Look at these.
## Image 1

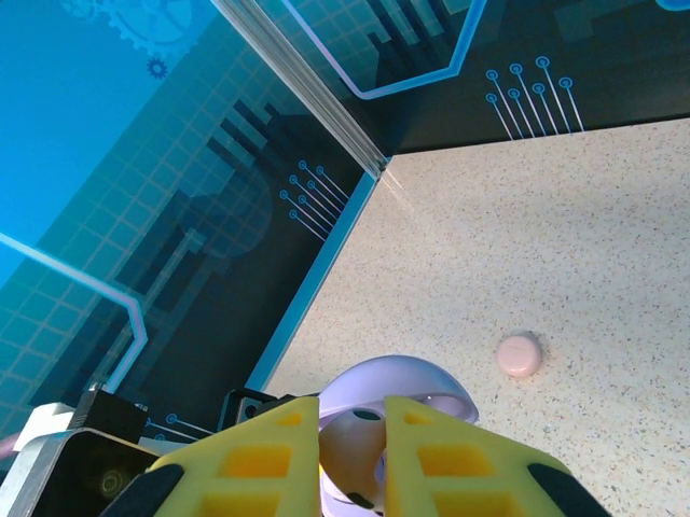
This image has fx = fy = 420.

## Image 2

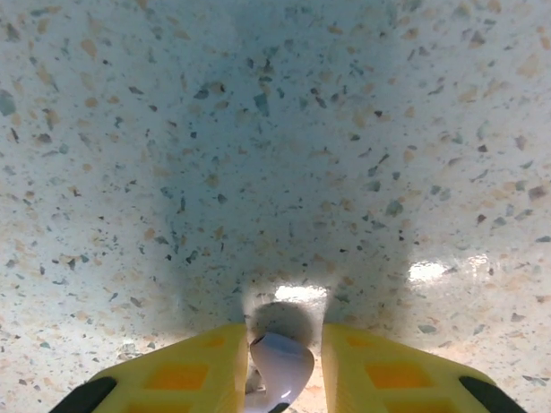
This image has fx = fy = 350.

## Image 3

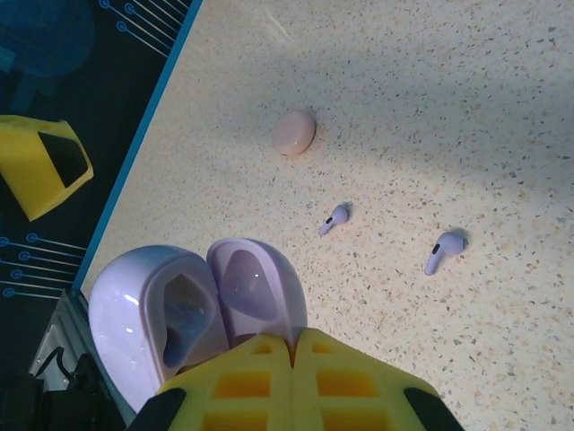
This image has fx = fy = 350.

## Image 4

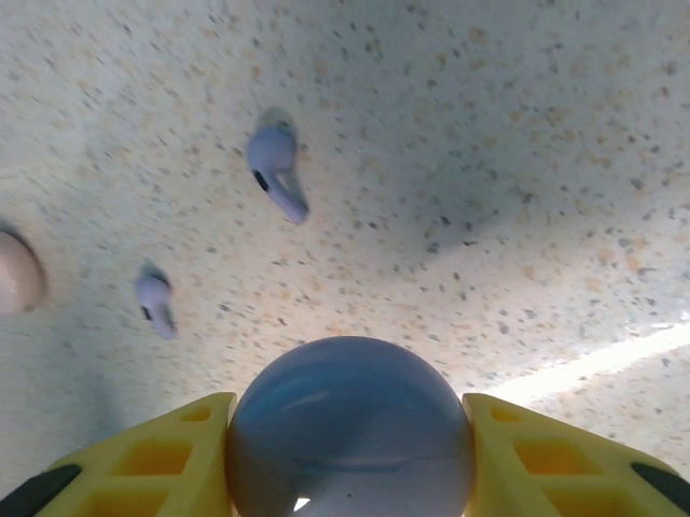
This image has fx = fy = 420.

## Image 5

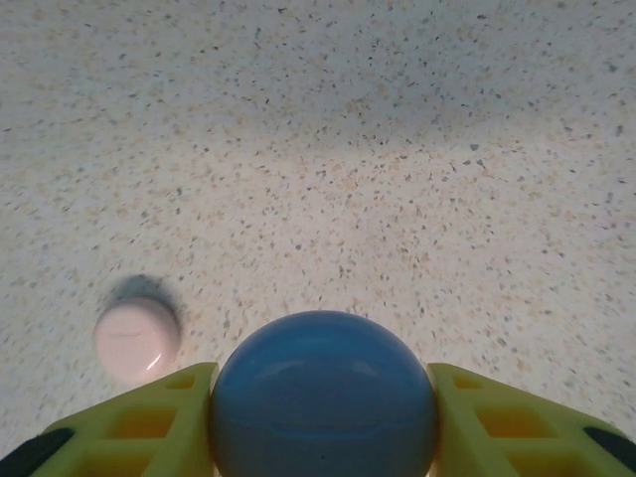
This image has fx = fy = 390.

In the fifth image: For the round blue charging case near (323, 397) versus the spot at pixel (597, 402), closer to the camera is the round blue charging case near (323, 397).
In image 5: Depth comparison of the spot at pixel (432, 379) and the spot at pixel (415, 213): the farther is the spot at pixel (415, 213).
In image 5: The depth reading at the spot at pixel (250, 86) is 226 mm.
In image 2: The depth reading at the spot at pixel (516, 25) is 61 mm.
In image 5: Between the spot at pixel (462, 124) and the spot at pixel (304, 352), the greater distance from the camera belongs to the spot at pixel (462, 124).
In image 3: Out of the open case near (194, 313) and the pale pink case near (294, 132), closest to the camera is the open case.
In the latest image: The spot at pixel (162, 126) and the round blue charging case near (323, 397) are 212 mm apart.
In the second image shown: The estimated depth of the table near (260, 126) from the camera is 71 mm.
